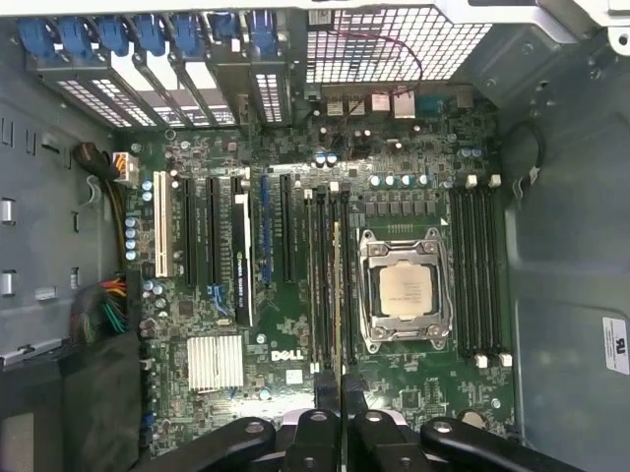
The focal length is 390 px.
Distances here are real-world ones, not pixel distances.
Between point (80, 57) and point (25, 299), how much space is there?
139mm

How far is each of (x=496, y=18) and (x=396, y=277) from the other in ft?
0.63

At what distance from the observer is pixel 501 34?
0.748 feet

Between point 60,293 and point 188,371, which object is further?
point 188,371

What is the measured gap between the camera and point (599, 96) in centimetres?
21.8

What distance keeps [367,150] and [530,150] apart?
12.4 cm

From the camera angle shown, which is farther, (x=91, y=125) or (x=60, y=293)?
(x=91, y=125)

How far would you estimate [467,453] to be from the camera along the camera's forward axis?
10.0cm

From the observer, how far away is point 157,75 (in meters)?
0.24

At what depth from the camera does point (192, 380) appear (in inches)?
12.30

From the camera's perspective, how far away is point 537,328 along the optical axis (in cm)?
29.6

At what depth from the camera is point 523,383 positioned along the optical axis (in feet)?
1.05

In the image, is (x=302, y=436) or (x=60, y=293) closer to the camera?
(x=302, y=436)

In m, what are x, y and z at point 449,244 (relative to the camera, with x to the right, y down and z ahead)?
(0.116, 0.002, 0.333)

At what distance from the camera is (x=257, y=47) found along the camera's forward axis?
22.1 centimetres

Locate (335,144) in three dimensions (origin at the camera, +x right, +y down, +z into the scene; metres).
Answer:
(0.019, -0.083, 0.332)

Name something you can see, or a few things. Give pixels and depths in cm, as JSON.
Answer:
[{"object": "processor socket", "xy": [406, 289], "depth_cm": 32.2}]

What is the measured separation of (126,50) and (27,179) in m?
0.09
